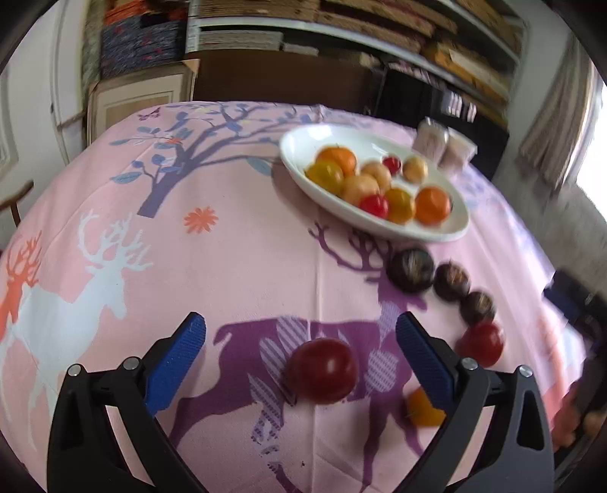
Prompt: Looking at this photo, is the large dark red fruit at pixel 323,370 or the white oval plate at pixel 451,227 farther from where the picture was taken?
Response: Probably the white oval plate.

Prompt: depth of point 124,346
Response: The depth is 11.1 cm.

Prompt: The white oval plate at pixel 451,227 to the large dark red fruit at pixel 323,370, how far?
Response: My estimate is 22.9 cm.

